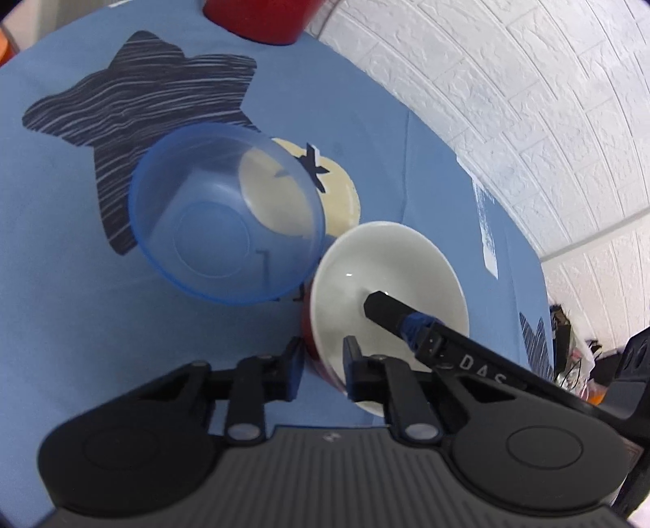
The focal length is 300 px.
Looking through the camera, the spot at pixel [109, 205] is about 0.14 meters away.
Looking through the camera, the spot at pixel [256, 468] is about 0.05 meters away.
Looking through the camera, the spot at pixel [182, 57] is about 0.20 meters away.
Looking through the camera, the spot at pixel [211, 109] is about 0.20 meters away.
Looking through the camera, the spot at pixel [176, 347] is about 0.14 meters away.
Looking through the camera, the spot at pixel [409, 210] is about 0.30 meters away.
